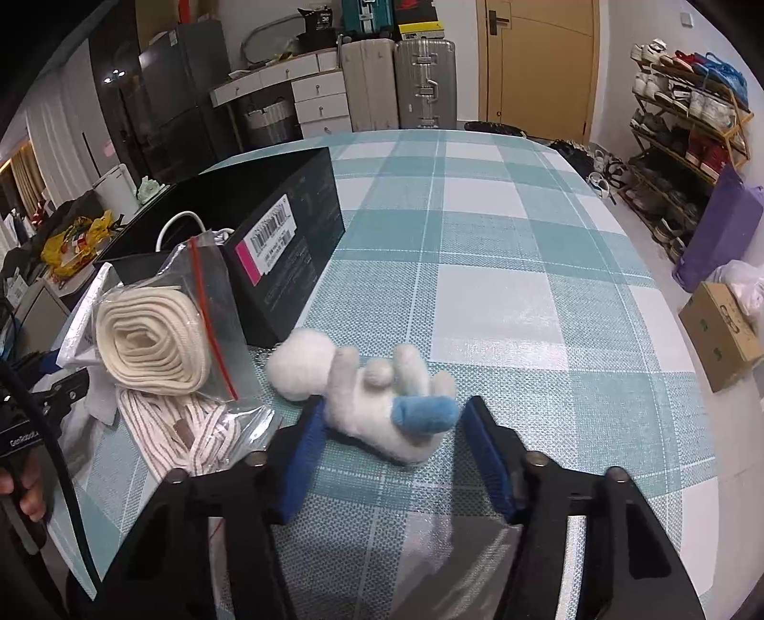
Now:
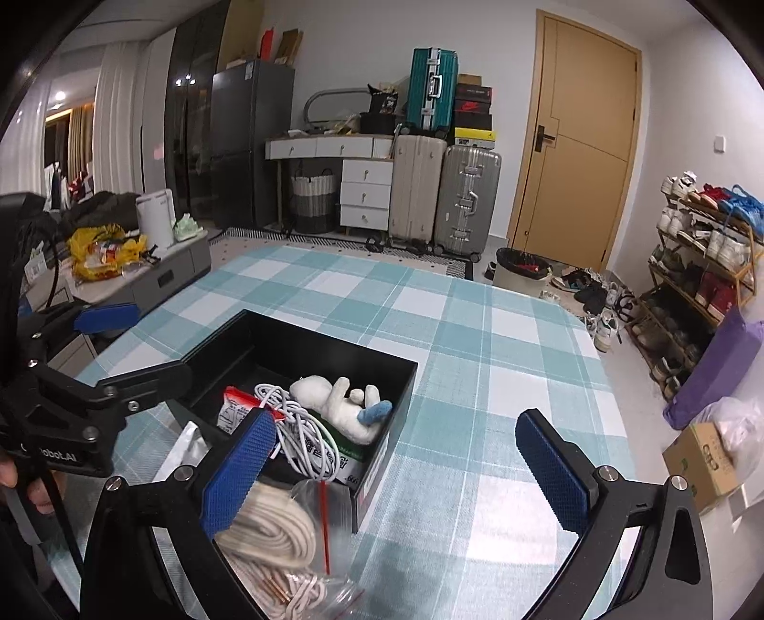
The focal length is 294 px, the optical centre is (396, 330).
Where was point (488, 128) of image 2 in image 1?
[434, 18]
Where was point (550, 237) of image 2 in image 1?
[524, 114]
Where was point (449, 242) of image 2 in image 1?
hidden
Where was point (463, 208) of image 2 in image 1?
[425, 97]
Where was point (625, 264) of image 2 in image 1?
[608, 134]
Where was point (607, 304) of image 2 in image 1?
[595, 170]
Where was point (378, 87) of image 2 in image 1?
[309, 8]
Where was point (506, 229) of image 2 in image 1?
[476, 113]
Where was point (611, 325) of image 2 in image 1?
[602, 187]
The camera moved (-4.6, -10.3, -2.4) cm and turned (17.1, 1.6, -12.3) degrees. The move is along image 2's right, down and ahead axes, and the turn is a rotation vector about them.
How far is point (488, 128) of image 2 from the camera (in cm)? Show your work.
In image 1: (434, 18)
Lens distortion: too large to triangulate
Depth by eye ≈ 142.9 cm
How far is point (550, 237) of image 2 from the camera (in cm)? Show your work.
In image 1: (524, 114)
Lens distortion: too large to triangulate
Depth by eye ≈ 202.2 cm
